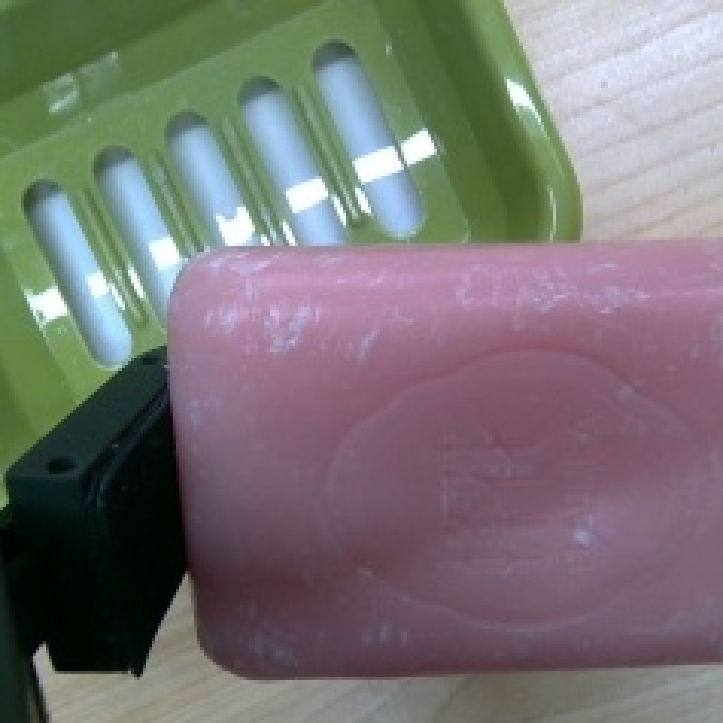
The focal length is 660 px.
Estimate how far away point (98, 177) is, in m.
0.144
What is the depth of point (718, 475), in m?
0.069
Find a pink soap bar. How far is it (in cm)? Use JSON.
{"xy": [505, 432], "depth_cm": 6.7}
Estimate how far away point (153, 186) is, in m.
0.143
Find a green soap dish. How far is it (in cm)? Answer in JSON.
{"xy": [41, 144], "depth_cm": 14.1}
